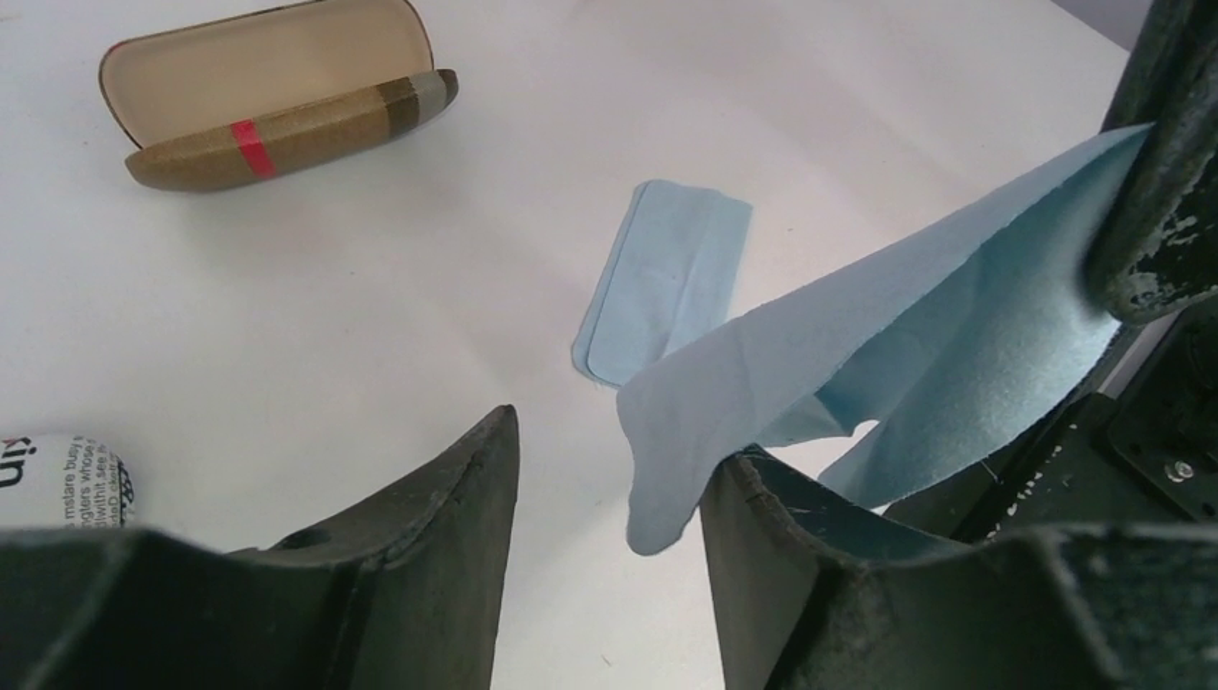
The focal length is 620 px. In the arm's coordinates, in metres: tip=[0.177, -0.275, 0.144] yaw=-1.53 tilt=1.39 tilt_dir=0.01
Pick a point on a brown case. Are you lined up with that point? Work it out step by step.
Brown case: at (275, 94)
Spot straight below the gripper: (564, 540)
Gap right in the image ≈ -0.154 m
Gap up in the image ≈ 0.203 m
Image right, in the arm's axes = (cos(yaw), sin(yaw)) = (cos(-1.53), sin(-1.53)) = (0.041, -0.999)
Image up, in the arm's axes = (-sin(yaw), cos(yaw)) = (0.999, 0.041)
Move = gap right × image right + gap up × image up = -0.154 × (0.041, -0.999) + 0.203 × (0.999, 0.041) = (0.196, 0.162) m
Target = tip + move = (0.177, -0.275) + (0.196, 0.162) = (0.373, -0.113) m
Length of the move = √(0.196² + 0.162²) = 0.254 m
Lined up (within 0.02 m)? 0.254 ≥ 0.02, so no
